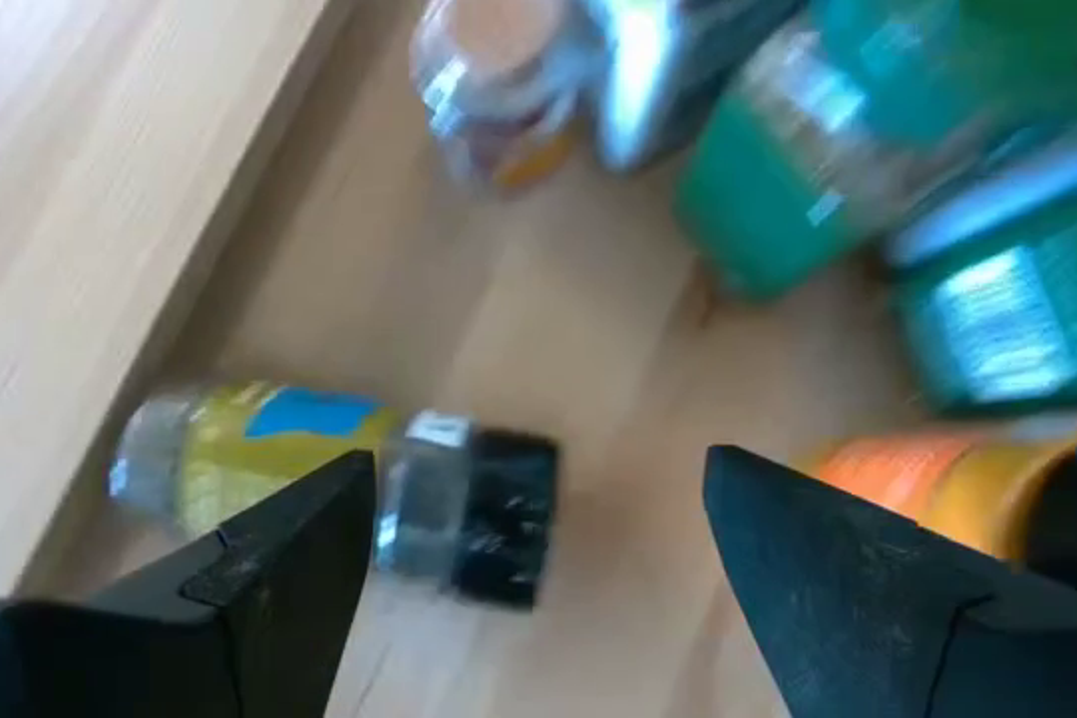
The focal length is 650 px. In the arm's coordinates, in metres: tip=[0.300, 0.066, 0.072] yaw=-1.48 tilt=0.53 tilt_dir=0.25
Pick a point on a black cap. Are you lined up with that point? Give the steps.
Black cap: at (511, 509)
Going straight down, the gripper lands at: (533, 476)
Offset right in the picture ~ -0.005 m
Offset up in the picture ~ -0.008 m
Picture right, in the arm's axes = (cos(yaw), sin(yaw)) = (cos(-1.48), sin(-1.48)) = (0.091, -0.996)
Picture up, in the arm's axes = (-sin(yaw), cos(yaw)) = (0.996, 0.091)
Move = offset right * picture right + offset up * picture up = -0.005 * (0.091, -0.996) + (-0.008) * (0.996, 0.091) = (-0.008, 0.004) m
Goal = tip + move = (0.300, 0.066) + (-0.008, 0.004) = (0.292, 0.070) m
Distance to move = sqrt((-0.008)**2 + 0.004**2) = 0.009 m
Lined up (within 0.02 m)? 0.009 < 0.02, so yes
